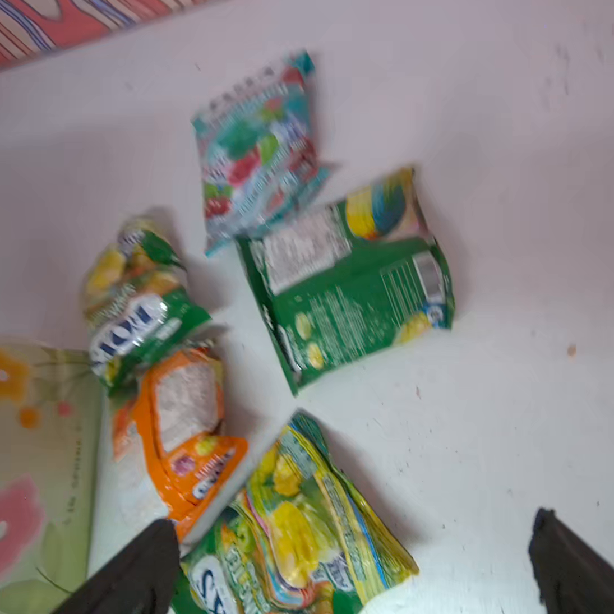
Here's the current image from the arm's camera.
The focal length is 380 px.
If the gripper must move away from the fruit-print packet near 263,178, should it shift right or left in this view?
Answer: Right
Starting a slow downward pan at the top of the picture, which would a viewer see before the other: the green packet near 349,276 or the fruit-print packet near 263,178?
Answer: The fruit-print packet
If the gripper must move toward the fruit-print packet near 263,178, should it shift left or right in this view?
Answer: Left
